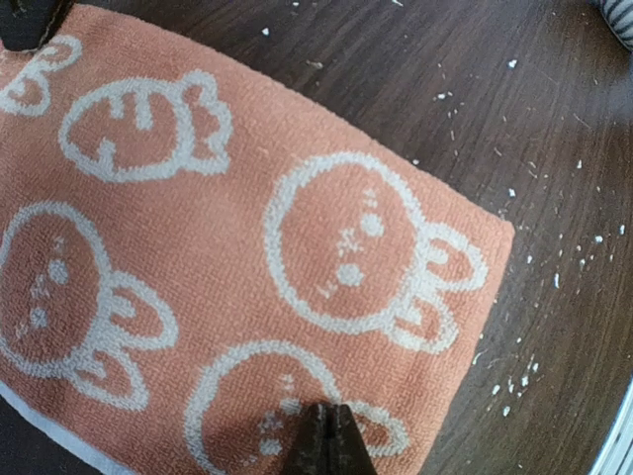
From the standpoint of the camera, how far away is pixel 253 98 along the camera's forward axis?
97mm

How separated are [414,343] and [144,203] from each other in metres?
0.091

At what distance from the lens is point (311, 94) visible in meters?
0.110

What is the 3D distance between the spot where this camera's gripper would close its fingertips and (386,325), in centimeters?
3.5

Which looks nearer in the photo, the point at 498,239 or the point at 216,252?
the point at 216,252

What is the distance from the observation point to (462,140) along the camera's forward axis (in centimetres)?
12.2

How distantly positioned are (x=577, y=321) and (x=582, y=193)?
6.6 centimetres

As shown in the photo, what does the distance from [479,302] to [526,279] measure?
0.036 meters

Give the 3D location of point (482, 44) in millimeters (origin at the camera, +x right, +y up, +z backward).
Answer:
(80, 103, -134)

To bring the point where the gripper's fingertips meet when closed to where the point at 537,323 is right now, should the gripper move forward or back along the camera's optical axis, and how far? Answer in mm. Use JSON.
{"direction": "forward", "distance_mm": 28}

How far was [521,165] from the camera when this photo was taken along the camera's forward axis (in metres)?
0.128

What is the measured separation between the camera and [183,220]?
0.088 metres

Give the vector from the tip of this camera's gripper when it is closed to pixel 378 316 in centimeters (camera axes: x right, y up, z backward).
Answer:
(1.5, 3.3, -0.2)

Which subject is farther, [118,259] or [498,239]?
[498,239]

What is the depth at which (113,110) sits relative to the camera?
0.086 meters

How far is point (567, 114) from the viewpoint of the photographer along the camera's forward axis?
0.469 feet

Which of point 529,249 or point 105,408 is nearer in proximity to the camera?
point 105,408

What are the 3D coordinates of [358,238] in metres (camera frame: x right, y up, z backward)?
(0.010, 0.002, -0.098)

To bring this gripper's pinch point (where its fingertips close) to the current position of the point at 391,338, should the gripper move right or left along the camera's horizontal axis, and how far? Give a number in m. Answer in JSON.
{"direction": "right", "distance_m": 0.019}

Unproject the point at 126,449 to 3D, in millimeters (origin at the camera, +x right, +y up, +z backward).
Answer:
(-59, -60, -74)

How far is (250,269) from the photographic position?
90 mm

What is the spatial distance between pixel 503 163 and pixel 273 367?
0.120 m

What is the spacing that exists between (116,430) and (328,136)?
11.1 cm

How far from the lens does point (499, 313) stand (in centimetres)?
11.7

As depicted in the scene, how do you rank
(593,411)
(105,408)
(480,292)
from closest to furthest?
(105,408) < (480,292) < (593,411)

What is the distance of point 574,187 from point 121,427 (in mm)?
214

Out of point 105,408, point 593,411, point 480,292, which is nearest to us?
point 105,408
